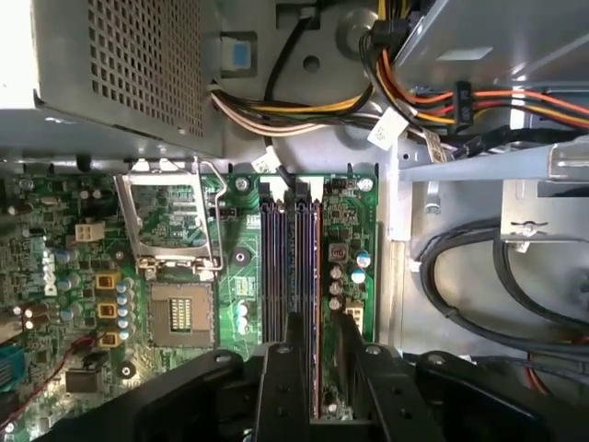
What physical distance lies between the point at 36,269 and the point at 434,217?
24.9cm

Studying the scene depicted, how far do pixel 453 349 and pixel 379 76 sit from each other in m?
0.175

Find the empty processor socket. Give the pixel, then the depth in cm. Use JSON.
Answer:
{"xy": [180, 317], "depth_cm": 22.3}

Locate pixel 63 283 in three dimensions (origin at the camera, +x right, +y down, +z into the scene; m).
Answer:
(-0.138, 0.035, 0.216)

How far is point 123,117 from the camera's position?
0.104m

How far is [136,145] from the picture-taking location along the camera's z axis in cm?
14.5

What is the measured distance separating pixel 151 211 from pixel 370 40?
151 millimetres

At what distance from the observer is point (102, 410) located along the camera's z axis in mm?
81

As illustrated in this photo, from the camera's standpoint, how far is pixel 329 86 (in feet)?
0.701

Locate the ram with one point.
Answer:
(316, 373)

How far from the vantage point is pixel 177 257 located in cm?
21.3

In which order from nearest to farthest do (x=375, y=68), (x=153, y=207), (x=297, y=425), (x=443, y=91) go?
(x=297, y=425)
(x=375, y=68)
(x=443, y=91)
(x=153, y=207)

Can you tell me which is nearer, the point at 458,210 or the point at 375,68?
the point at 375,68

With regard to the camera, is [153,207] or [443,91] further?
[153,207]

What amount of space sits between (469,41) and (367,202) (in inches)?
3.87

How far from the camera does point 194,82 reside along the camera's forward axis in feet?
0.554

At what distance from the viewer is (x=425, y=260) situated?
0.222m

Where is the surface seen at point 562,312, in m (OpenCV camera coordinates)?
(0.170, 0.056, 0.229)

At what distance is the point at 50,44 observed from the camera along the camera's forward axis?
74mm
